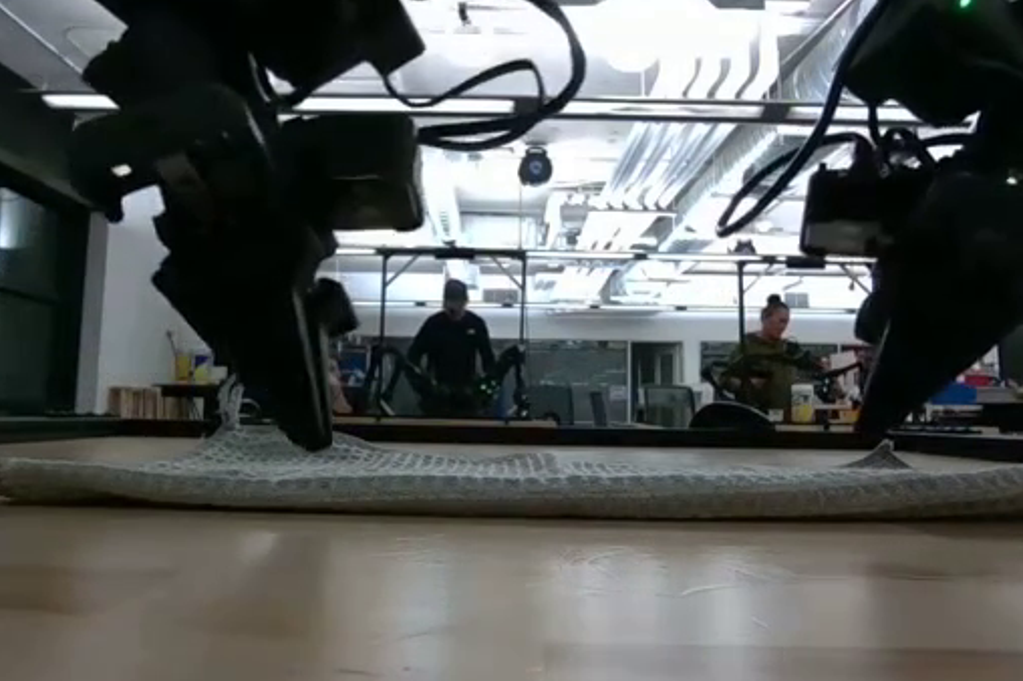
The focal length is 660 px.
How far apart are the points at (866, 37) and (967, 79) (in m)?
0.05
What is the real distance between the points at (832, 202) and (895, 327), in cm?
7.2
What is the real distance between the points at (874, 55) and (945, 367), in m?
0.15
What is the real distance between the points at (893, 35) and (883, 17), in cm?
2.7
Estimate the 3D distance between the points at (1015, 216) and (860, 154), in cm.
9.3
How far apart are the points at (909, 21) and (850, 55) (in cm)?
3.7
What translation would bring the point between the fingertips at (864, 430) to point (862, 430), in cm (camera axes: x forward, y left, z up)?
-0.3, 0.3, 0.0
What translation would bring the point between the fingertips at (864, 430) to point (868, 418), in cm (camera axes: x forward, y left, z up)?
-0.5, 0.1, 0.7
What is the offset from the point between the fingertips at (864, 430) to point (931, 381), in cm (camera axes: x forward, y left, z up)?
-1.8, -2.2, 2.5
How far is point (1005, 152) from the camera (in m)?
0.32
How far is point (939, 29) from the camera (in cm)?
30.6
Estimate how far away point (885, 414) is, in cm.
32.5
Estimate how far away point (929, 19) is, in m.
0.30
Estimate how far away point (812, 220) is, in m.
0.35
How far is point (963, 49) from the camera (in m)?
0.31
